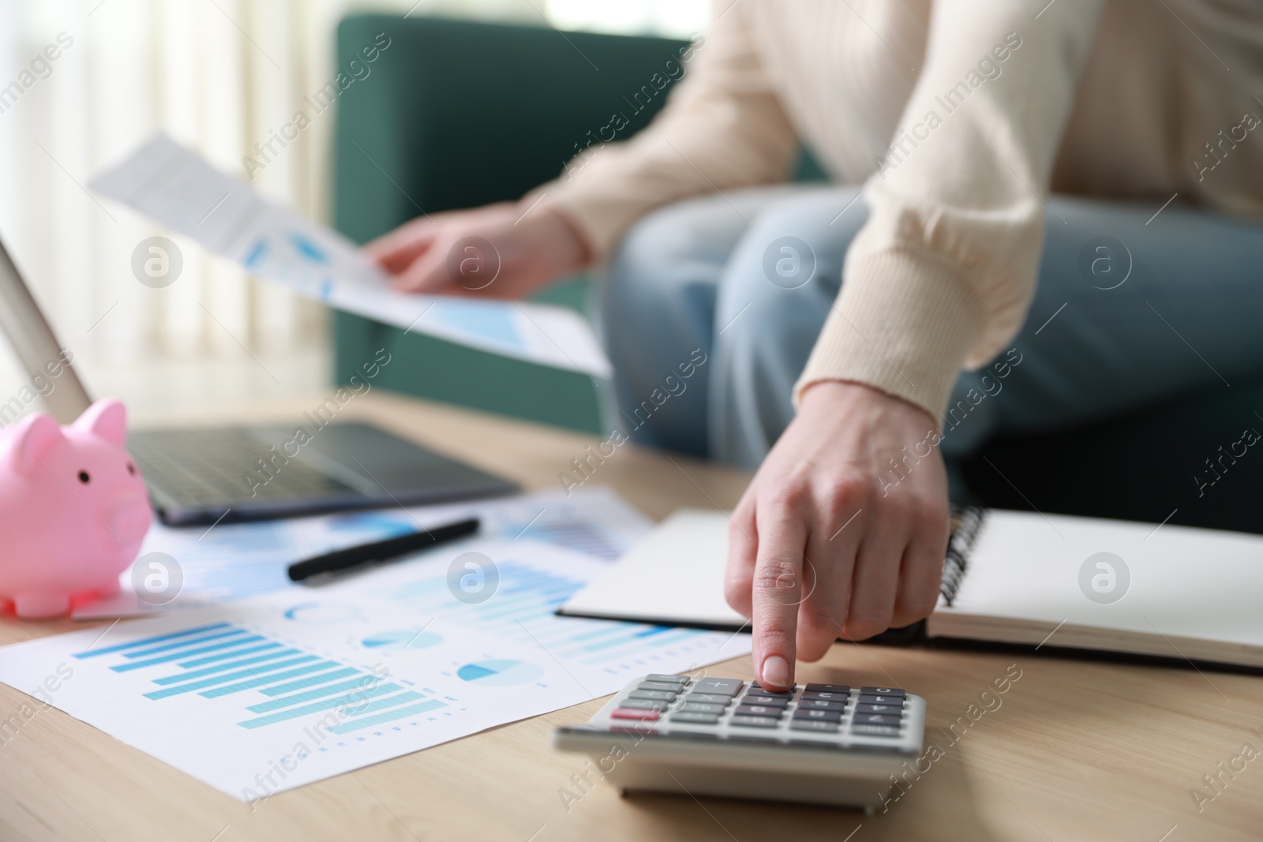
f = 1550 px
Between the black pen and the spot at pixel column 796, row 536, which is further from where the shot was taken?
That would be the black pen.
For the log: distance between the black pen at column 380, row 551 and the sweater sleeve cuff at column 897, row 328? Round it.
Just about 11 inches.
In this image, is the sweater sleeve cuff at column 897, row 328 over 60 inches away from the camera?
No.
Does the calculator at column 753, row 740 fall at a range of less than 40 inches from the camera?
Yes.
